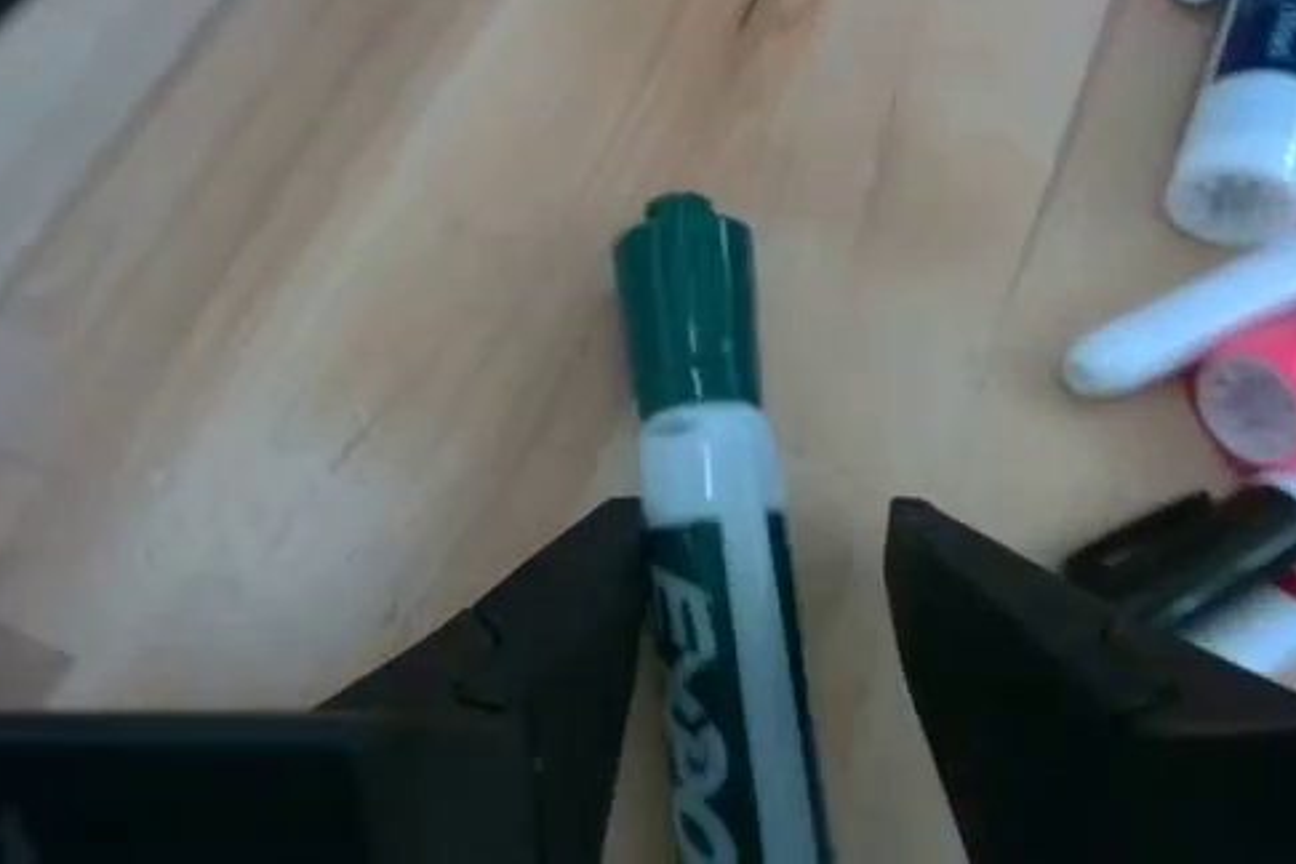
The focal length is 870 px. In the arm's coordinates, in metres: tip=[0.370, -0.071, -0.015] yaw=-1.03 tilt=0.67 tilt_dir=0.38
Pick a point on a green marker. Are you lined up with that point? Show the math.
Green marker: pixel (740, 721)
Spot straight below the gripper: (768, 543)
Offset right in the image ≈ -0.007 m
Offset up in the image ≈ -0.021 m
Image right, in the arm's axes = (cos(yaw), sin(yaw)) = (cos(-1.03), sin(-1.03)) = (0.515, -0.857)
Image up, in the arm's axes = (-sin(yaw), cos(yaw)) = (0.857, 0.515)
Move = offset right · image right + offset up · image up = -0.007 · (0.515, -0.857) + (-0.021) · (0.857, 0.515) = (-0.022, -0.005) m
Goal = tip + move = (0.370, -0.071) + (-0.022, -0.005) = (0.348, -0.076) m
Length of the move = √((-0.022)² + (-0.005)²) = 0.023 m
Lined up (within 0.02 m)? 0.023 ≥ 0.02, so no
